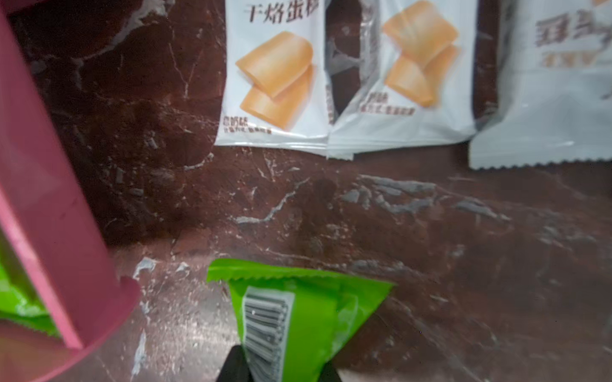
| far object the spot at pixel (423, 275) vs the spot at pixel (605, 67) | the spot at pixel (423, 275) |
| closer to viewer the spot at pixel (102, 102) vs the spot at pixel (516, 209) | the spot at pixel (516, 209) |
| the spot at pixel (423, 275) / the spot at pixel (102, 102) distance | 16.5 centimetres |
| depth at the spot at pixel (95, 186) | 13.4 centimetres |
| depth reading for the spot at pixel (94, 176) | 13.4 centimetres |
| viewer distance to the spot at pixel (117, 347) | 13.3 centimetres |
